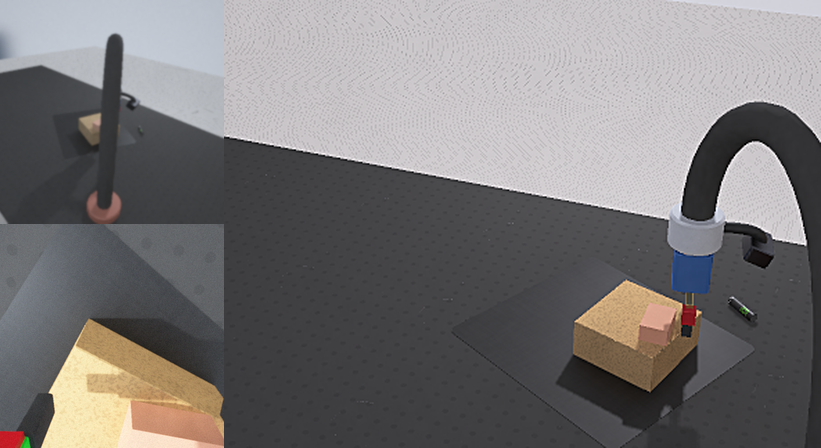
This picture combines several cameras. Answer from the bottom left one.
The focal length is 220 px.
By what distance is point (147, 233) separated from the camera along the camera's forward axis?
15.3cm

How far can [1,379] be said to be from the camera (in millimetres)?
200

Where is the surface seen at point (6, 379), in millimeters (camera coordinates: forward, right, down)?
(199, -97, 39)

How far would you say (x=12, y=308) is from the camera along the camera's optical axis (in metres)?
0.175

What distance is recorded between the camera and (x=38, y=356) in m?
0.190

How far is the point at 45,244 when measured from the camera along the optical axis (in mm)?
158

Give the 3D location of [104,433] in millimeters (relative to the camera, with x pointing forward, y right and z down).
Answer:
(145, -5, 65)

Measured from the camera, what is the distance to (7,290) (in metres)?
0.171

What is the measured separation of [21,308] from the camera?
0.175 meters

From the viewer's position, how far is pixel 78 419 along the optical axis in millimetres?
141

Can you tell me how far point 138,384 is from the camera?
13.0cm

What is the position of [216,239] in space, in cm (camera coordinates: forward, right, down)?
(15.2, 7.4, -6.8)
